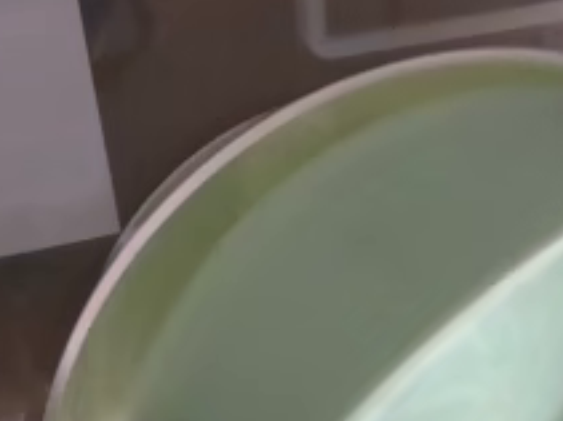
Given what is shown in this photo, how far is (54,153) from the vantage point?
0.498 ft

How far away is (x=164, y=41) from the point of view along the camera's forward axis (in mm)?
154

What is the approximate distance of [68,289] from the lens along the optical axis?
0.521 ft

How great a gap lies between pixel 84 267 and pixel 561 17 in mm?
104

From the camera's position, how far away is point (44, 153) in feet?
0.496

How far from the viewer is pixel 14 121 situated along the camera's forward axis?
148mm

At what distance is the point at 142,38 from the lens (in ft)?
0.499

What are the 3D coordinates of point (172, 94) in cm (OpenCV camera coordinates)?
(-2.0, -2.1, 15.6)

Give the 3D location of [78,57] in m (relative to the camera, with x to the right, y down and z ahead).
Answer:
(-0.036, -0.027, 0.149)

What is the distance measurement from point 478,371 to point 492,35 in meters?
0.066

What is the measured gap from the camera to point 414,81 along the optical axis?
16.8 centimetres

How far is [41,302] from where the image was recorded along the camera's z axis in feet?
0.519

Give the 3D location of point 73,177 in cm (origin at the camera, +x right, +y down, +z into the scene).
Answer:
(-3.8, -0.6, 15.4)

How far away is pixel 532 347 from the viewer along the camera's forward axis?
0.484ft
